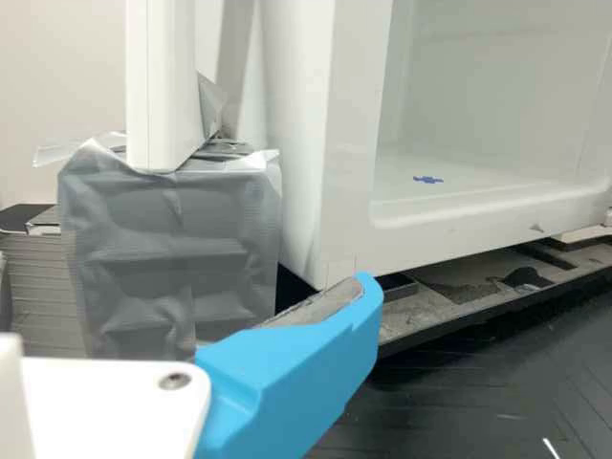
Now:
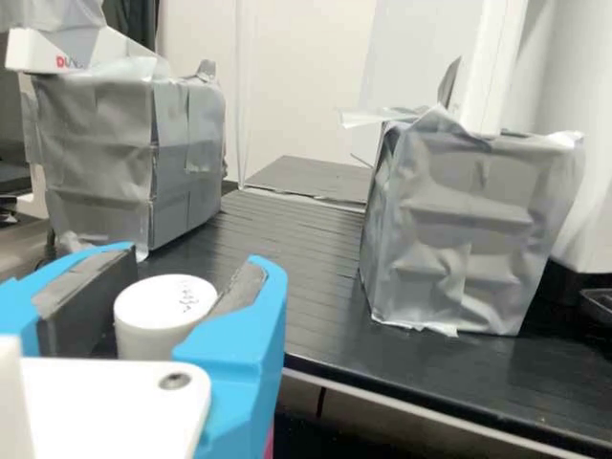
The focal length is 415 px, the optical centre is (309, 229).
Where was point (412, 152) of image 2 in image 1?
[79, 198]
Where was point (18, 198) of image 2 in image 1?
out of view
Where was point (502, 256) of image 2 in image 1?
[229, 292]
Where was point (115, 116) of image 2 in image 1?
out of view
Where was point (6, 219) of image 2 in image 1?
out of view
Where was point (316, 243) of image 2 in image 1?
hidden
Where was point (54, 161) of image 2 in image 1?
out of view
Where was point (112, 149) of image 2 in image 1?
out of view
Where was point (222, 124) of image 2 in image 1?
out of view
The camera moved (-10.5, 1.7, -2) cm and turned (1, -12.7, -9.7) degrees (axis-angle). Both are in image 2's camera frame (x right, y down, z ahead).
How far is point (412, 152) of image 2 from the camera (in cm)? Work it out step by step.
In image 1: (79, 198)
Lens distortion: small
Without the rotation = (79, 198) rotated by (-1, 12.7, 9.7) degrees = (194, 180)
Disparity in x = 194 − 412 = -218 px
Pixels from centre = 194 − 309 = -115 px
Depth = (focal length × move right − pixels from centre × move ahead) ÷ disparity = (415 × (-10.5) − (-115) × (-2)) ÷ (-218) = (-4357.5 − 230) ÷ (-218) = -4587.5 ÷ (-218) = 21.0 cm
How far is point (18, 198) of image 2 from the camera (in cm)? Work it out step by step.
In image 1: out of view, so can't triangulate
Estimated depth ≈ 33.1 cm
